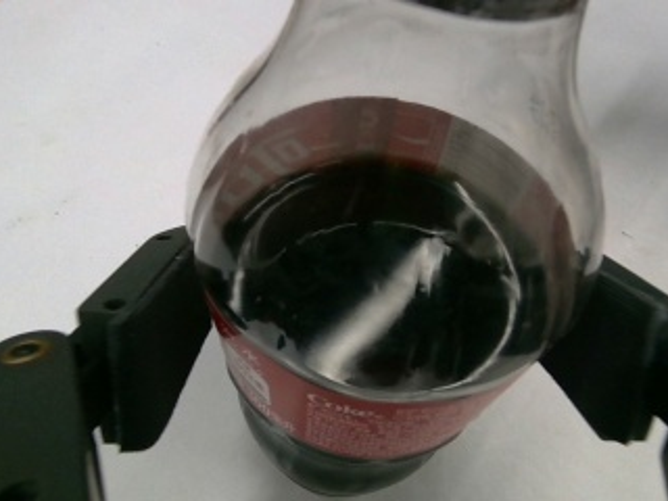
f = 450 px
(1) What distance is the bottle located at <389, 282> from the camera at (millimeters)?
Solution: The bottle located at <389, 282> sits about 72 millimeters away.
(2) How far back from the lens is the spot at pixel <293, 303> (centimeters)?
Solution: Roughly 7.1 centimeters from the viewpoint.
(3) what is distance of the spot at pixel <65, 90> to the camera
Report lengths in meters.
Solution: Approximately 0.236 meters.
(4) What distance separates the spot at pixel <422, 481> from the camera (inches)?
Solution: That's 5.5 inches.
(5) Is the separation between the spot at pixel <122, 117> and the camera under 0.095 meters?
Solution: no
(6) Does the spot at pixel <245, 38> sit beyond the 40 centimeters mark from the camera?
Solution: no
